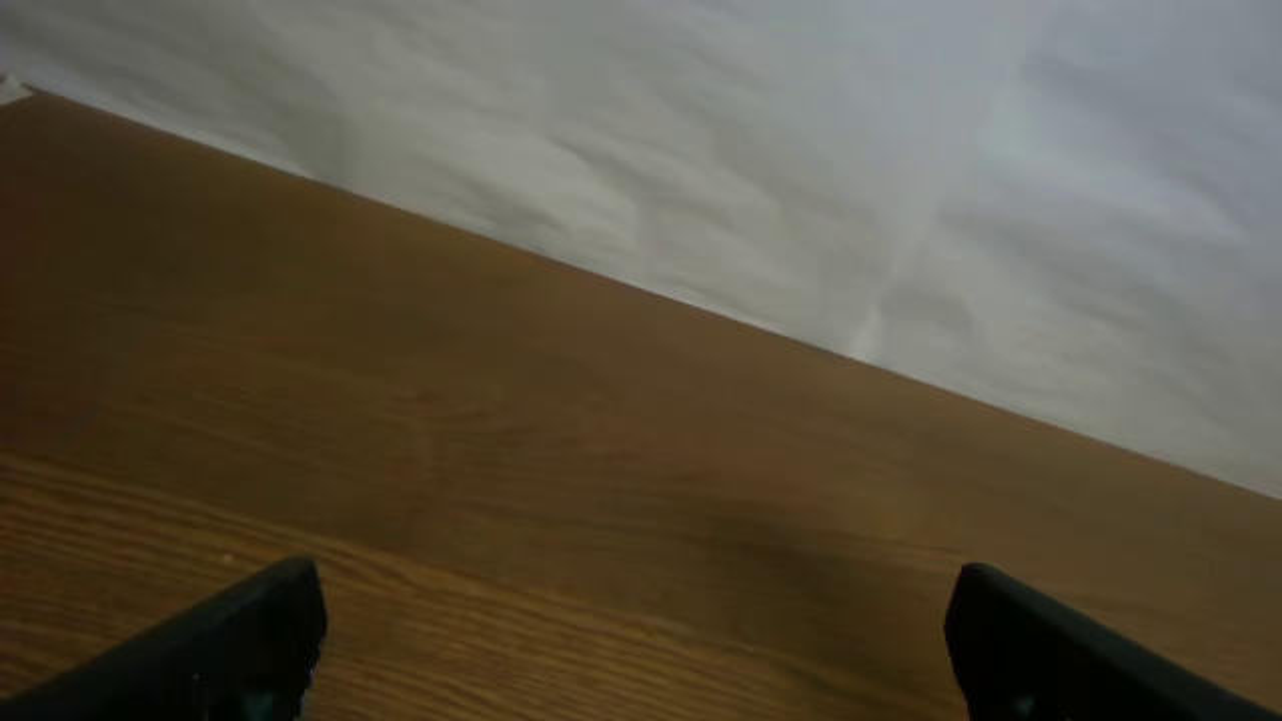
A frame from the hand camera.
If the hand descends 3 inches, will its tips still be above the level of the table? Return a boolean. true
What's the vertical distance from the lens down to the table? The camera is at 9.8 inches.
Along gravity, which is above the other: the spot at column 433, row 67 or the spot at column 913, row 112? The spot at column 913, row 112 is higher.
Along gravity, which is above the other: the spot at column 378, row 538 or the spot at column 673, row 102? It's the spot at column 673, row 102.
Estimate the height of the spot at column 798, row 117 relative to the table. It's 8.0 inches up.
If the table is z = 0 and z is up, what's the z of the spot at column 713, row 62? It's 8.6 inches up.
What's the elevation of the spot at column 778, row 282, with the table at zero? Its height is 2.1 inches.
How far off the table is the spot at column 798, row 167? It's 6.4 inches up.
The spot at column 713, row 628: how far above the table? It's 0.0 inches up.
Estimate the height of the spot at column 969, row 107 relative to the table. Its height is 10.2 inches.
